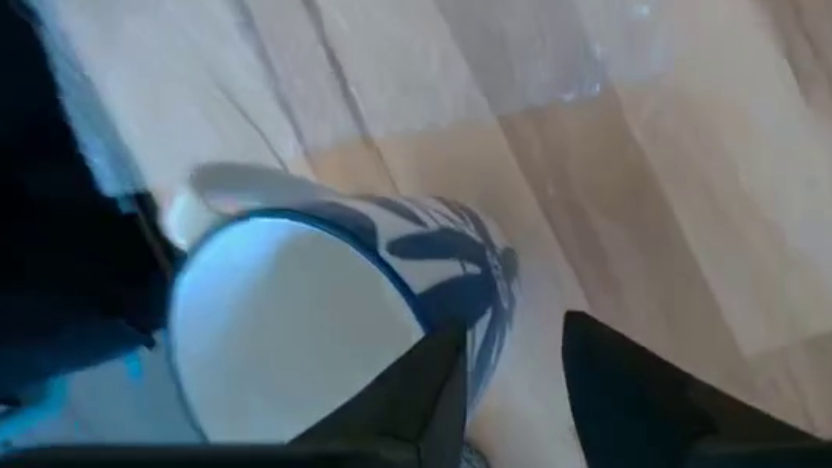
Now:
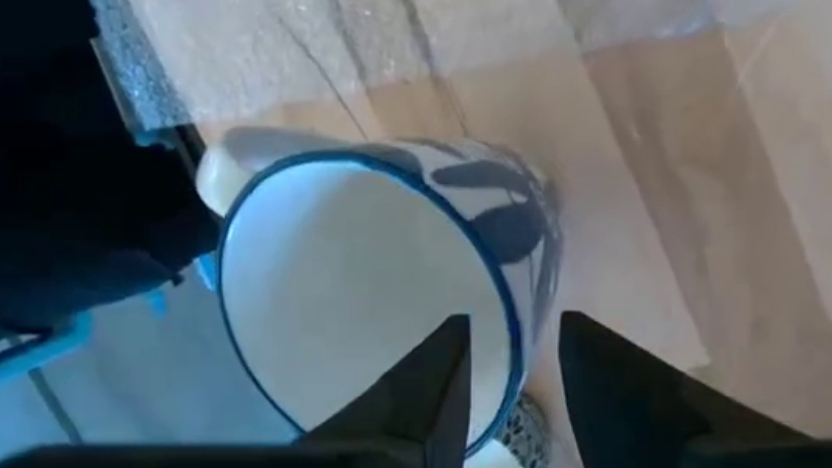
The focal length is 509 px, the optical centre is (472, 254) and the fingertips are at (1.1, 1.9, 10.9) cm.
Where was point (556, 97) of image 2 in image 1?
[476, 156]
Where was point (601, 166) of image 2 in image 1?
[522, 220]
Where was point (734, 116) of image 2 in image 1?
[634, 168]
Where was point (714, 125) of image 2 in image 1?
[618, 179]
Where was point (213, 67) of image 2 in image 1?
[166, 139]
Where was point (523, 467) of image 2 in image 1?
out of view
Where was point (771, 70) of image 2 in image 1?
[662, 126]
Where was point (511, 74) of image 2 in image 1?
[434, 135]
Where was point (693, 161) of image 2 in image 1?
[604, 212]
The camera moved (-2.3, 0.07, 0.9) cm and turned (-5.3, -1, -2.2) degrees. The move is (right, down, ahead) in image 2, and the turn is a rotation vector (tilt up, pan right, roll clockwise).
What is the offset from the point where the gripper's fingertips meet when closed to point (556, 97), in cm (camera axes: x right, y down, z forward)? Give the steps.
Same point in image 1: (476, 156)
Lens distortion: small
Corrected for the turn = (476, 156) rotated by (5.3, 1, 2.2) degrees = (490, 107)
Shift in x = 490 - 556 = -66 px
Pixels from centre = 490 - 472 = 18 px
Depth = (focal length * move right - pixels from centre * move ahead) / shift = (509 * (-2.3) - 18 * 0.9) / (-66) = (-1170.7 - 16.2) / (-66) = -1186.9 / (-66) = 18.0 cm
Right of the camera = (x - centre x) * depth / focal length = (556 - 472) * 18.0 / 509 = 3.0 cm
Down from the camera = (y - centre y) * depth / focal length = (97 - 254) * 18.0 / 509 = -5.6 cm
Offset = (right, down, depth) - fingertips = (3.0, -5.6, 18.0) - (1.1, 1.9, 10.9) = (1.9, -7.5, 7.1) cm
Is that point where the fingertips would close? no
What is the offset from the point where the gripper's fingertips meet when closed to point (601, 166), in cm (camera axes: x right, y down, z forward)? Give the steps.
Same point in image 1: (522, 220)
Lens distortion: small
Corrected for the turn = (522, 220) rotated by (5.3, 1, 2.2) degrees = (534, 174)
Shift in x = 534 - 601 = -67 px
Pixels from centre = 534 - 472 = 62 px
Depth = (focal length * move right - pixels from centre * move ahead) / shift = (509 * (-2.3) - 62 * 0.9) / (-67) = (-1170.7 - 55.8) / (-67) = -1226.5 / (-67) = 18.3 cm
Right of the camera = (x - centre x) * depth / focal length = (601 - 472) * 18.3 / 509 = 4.6 cm
Down from the camera = (y - centre y) * depth / focal length = (166 - 254) * 18.3 / 509 = -3.2 cm
Offset = (right, down, depth) - fingertips = (4.6, -3.2, 18.3) - (1.1, 1.9, 10.9) = (3.5, -5.1, 7.4) cm
Is that point where the fingertips would close? no
